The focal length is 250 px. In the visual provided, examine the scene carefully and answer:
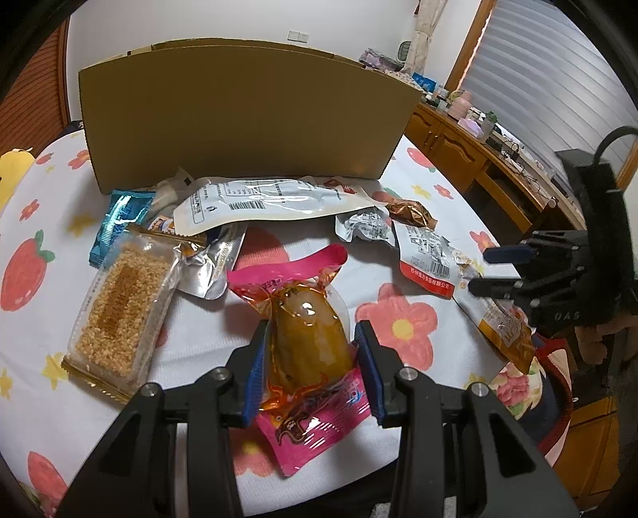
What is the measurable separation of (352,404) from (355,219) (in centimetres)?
13.2

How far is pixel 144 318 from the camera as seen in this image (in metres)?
0.093

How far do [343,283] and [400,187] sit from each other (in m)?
0.181

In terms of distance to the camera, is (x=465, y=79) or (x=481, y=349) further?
(x=465, y=79)

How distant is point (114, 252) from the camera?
0.103 meters

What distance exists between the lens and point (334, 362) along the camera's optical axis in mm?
95

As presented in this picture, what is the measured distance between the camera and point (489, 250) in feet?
0.674

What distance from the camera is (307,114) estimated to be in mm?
177

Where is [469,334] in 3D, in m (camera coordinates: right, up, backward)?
(0.129, -0.059, -0.172)

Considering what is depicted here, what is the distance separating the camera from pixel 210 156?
17.9 cm

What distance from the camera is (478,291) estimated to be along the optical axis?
6.81 inches

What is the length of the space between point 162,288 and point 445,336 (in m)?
0.191

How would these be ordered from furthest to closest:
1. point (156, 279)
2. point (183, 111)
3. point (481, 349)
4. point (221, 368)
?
point (481, 349) > point (183, 111) > point (156, 279) > point (221, 368)

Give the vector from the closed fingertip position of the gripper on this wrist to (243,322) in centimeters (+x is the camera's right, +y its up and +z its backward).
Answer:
(-4.2, 0.1, -0.2)

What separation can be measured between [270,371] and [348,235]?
11.1cm

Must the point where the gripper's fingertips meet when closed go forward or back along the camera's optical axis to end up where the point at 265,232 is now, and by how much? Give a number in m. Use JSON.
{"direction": "forward", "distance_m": 0.049}

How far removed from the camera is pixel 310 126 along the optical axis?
0.188m

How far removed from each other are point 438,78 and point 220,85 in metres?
2.153

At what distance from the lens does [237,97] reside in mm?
143

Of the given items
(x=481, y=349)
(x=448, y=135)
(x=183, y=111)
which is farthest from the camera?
(x=448, y=135)

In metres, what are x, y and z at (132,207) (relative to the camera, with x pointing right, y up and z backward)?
(-0.132, 0.040, -0.135)

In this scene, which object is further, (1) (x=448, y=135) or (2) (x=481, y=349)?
(1) (x=448, y=135)

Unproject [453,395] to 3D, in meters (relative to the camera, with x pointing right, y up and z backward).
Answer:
(0.047, -0.045, -0.066)

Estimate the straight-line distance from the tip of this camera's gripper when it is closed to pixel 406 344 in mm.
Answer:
67

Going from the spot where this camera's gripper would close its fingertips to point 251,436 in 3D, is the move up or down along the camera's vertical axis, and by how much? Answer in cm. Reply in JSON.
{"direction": "down", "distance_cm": 5.0}

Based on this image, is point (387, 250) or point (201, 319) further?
point (387, 250)

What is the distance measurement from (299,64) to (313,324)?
0.577 ft
